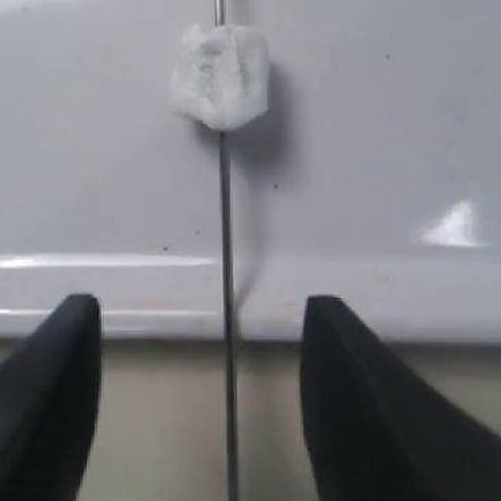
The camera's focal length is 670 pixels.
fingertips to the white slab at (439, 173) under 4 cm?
No
